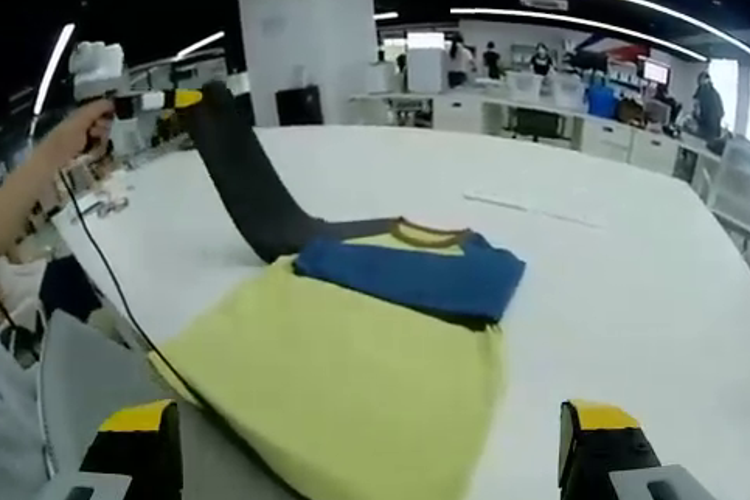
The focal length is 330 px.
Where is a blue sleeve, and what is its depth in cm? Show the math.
Pixel: (407, 278)
Opposite edges: (298, 274), (520, 284)
Apparent size = √((520 - 298)² + (284 - 274)²) = 222 px
Actual size ≈ 30.6 cm
Distance = focal length × actual size / apparent size = 330 × 30.6 / 222 = 45.5 cm
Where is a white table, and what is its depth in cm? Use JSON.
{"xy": [625, 309], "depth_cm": 34.2}
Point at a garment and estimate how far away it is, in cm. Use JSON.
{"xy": [345, 387], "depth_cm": 30.5}
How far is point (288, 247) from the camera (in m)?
0.506
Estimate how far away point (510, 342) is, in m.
0.332
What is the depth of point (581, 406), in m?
0.088
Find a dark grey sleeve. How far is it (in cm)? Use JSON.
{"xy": [246, 187], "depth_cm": 45.4}
